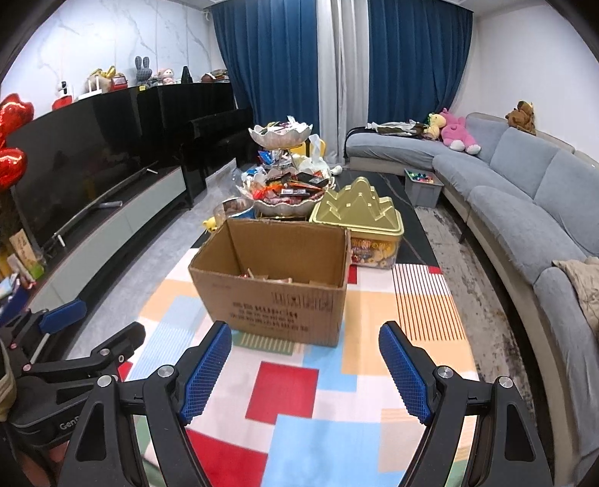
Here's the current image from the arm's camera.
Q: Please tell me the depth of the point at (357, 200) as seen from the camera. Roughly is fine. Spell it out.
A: forty-seven centimetres
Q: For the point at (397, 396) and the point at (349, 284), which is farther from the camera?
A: the point at (349, 284)
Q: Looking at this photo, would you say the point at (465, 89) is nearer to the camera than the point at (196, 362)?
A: no
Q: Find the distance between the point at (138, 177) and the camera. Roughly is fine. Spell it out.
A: one hundred forty-nine centimetres
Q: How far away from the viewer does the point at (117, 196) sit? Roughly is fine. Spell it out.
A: one hundred twenty-three centimetres
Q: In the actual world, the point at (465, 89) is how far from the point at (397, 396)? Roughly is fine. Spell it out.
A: three hundred seventeen centimetres
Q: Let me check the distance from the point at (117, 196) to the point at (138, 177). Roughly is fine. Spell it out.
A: thirty-two centimetres
